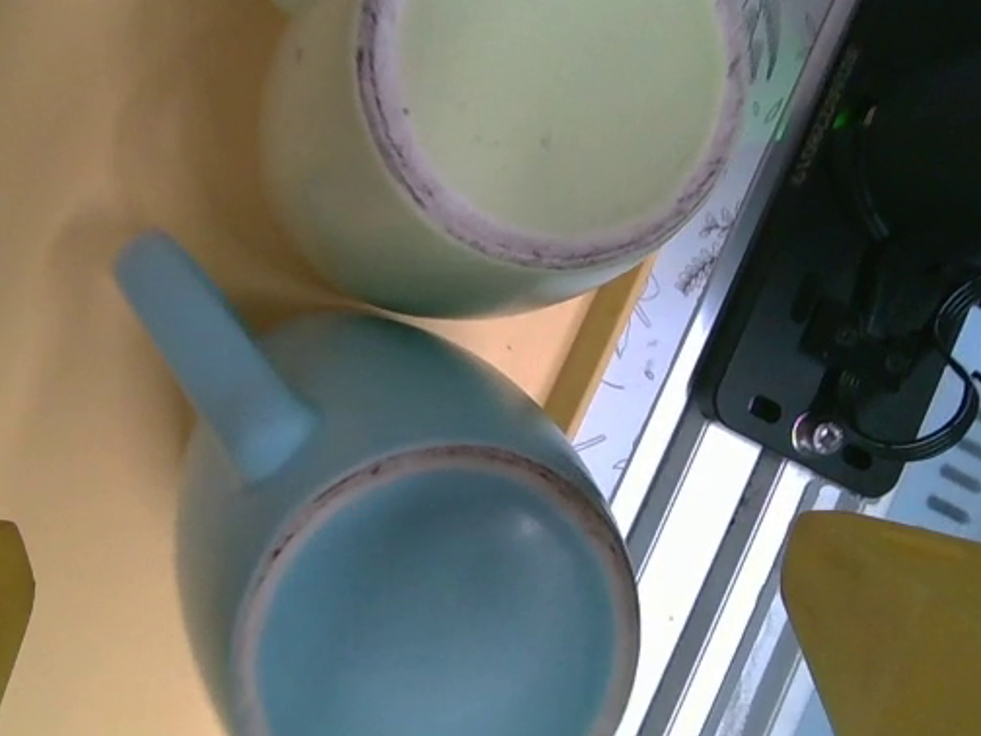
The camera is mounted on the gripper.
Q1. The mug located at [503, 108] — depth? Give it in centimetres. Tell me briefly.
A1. Roughly 10.0 cm from the viewpoint.

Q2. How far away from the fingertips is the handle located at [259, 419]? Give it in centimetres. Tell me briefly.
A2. The gap is 3.0 cm.

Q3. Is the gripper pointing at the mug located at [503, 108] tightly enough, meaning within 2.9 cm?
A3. No.

